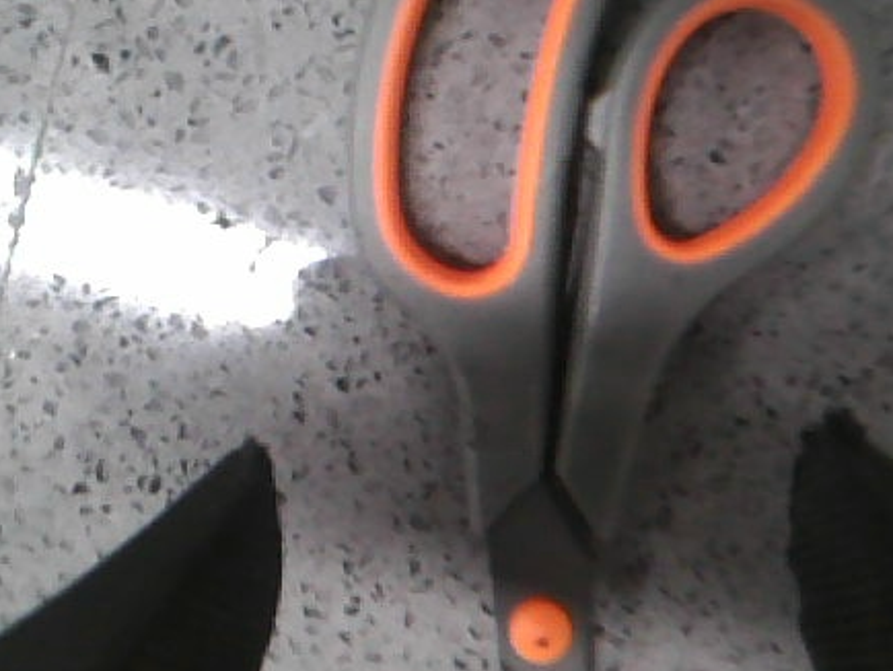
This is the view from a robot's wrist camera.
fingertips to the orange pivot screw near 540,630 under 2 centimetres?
No
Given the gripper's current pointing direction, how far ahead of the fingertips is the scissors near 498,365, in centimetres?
Roughly 4.3 centimetres
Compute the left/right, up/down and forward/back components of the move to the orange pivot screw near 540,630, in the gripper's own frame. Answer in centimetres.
Left by 0.1 centimetres / down by 4.4 centimetres / forward by 3.0 centimetres
